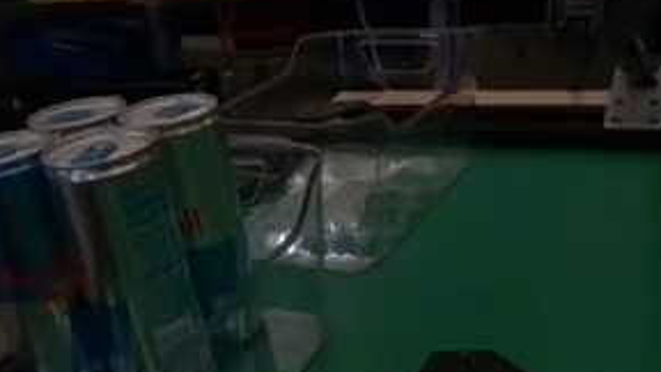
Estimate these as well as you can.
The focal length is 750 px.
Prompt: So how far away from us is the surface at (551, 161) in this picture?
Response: about 61.8 centimetres

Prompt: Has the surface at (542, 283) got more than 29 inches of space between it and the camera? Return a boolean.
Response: false

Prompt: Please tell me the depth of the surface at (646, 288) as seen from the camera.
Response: about 42.6 centimetres

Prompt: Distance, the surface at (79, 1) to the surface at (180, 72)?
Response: about 51.4 centimetres

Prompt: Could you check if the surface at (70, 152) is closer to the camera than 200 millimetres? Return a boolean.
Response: false

